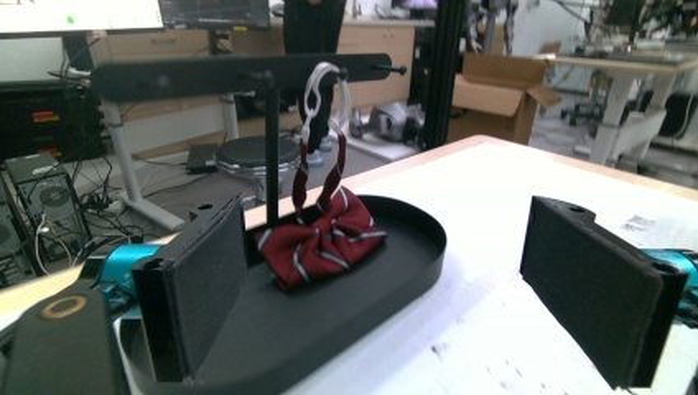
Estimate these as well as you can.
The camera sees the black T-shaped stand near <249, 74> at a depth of 26.1 centimeters.
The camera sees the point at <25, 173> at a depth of 128.0 centimeters.
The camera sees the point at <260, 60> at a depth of 26.4 centimeters.
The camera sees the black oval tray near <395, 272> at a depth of 34.9 centimeters.
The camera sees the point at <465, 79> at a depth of 219.9 centimeters.
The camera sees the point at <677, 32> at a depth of 207.2 centimeters.
